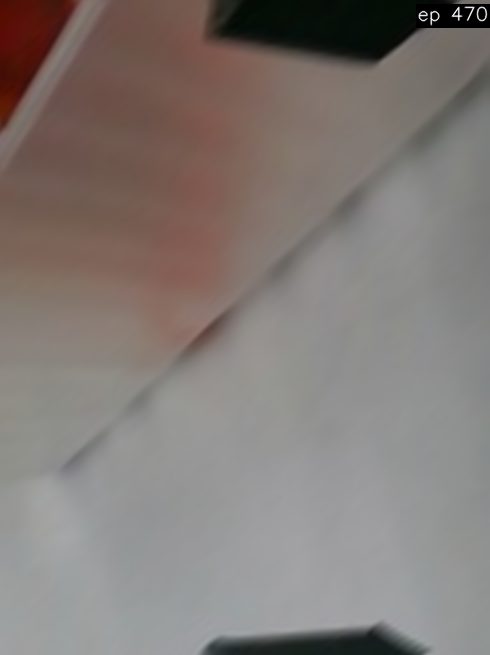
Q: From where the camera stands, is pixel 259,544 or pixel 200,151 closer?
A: Pixel 200,151 sits closer.
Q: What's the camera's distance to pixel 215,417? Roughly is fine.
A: Close to 236 millimeters.
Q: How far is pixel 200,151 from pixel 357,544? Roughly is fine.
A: Just about 99 millimeters.
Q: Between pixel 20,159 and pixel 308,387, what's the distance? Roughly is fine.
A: It's about 95 millimeters.
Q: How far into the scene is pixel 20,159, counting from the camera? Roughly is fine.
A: It's roughly 153 millimeters from the lens.
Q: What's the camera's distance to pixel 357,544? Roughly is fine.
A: 195 millimeters from the camera.
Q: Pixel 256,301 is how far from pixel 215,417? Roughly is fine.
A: Best guess: 36 millimeters.
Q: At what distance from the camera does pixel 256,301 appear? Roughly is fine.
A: About 229 millimeters.
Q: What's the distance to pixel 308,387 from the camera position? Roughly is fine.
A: Somewhere near 212 millimeters.
